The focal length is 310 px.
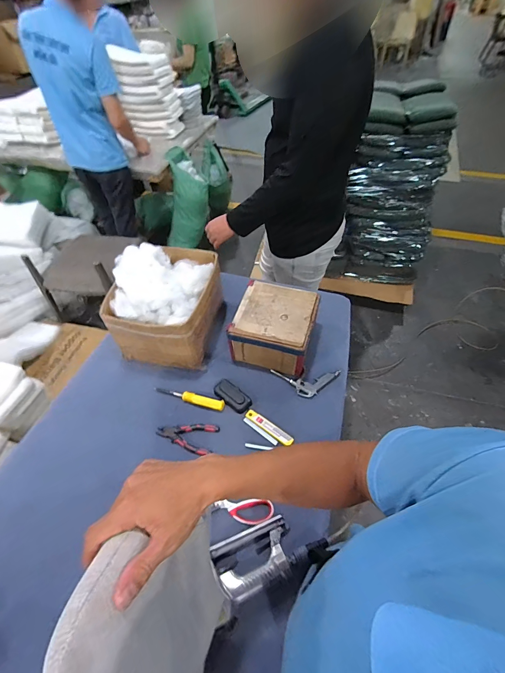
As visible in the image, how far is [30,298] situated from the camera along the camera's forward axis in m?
1.868

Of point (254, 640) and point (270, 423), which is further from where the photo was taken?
point (270, 423)

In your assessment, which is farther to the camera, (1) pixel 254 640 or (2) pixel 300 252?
(2) pixel 300 252

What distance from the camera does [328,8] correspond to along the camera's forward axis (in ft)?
2.741

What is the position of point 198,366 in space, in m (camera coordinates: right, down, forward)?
(-0.157, 0.086, 0.895)

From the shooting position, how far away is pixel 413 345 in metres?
1.886

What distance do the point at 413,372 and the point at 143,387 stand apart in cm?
147.8

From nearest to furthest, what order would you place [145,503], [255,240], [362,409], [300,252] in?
[145,503] → [300,252] → [362,409] → [255,240]

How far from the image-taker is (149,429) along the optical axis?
78.9cm

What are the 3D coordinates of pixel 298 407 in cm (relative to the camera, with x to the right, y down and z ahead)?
(12.1, 18.7, 82.0)

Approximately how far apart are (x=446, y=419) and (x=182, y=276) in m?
1.464

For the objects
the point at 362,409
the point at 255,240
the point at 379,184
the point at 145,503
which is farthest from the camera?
the point at 255,240

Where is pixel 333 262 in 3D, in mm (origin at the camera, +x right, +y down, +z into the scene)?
(580, -527, 2228)

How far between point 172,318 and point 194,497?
0.537 meters

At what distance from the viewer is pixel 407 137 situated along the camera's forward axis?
65.12 inches

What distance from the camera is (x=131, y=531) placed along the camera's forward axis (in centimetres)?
30.3

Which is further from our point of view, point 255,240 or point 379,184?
point 255,240

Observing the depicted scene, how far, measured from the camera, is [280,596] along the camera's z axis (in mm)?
565

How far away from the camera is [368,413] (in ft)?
5.298

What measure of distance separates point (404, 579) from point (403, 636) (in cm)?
4.9

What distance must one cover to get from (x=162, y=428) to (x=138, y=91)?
7.262ft

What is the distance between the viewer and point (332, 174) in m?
0.959

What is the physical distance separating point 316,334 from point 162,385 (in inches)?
19.68
